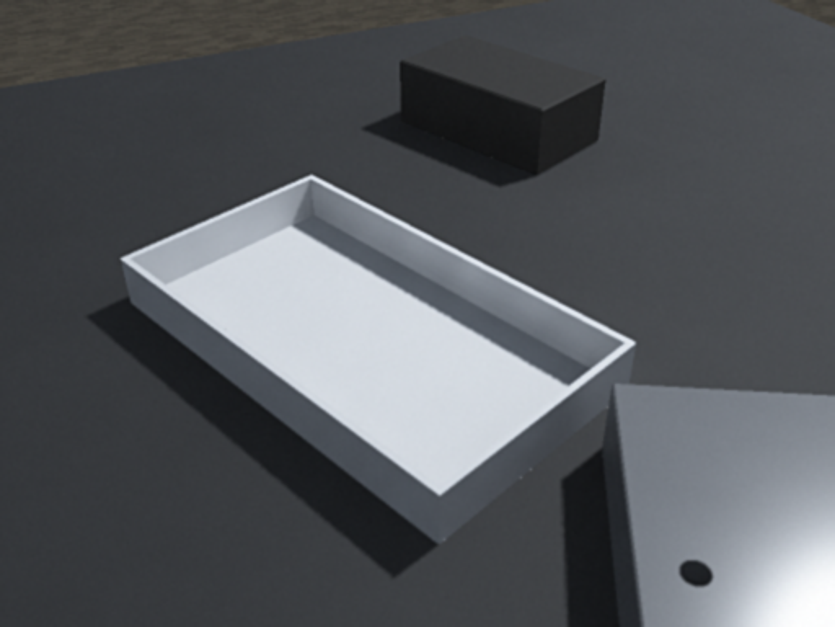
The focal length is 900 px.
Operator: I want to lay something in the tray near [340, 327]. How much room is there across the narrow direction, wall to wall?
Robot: Approx. 7.5 cm.
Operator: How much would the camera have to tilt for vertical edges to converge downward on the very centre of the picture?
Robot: Approx. 53 deg.
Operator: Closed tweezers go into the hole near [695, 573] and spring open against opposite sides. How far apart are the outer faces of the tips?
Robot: Approx. 0.7 cm.
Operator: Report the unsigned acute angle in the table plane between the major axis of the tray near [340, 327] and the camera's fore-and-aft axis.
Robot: Approx. 45 deg.
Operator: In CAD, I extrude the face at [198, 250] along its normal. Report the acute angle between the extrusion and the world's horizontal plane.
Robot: Approx. 0 deg.
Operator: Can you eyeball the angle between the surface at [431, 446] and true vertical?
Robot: Approx. 90 deg.
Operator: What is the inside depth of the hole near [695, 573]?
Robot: Approx. 0.7 cm.
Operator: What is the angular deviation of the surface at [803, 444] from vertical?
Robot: Approx. 90 deg.
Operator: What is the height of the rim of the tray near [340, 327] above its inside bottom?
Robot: Approx. 1.5 cm.
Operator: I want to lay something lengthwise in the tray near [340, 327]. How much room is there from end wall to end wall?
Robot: Approx. 13.8 cm.
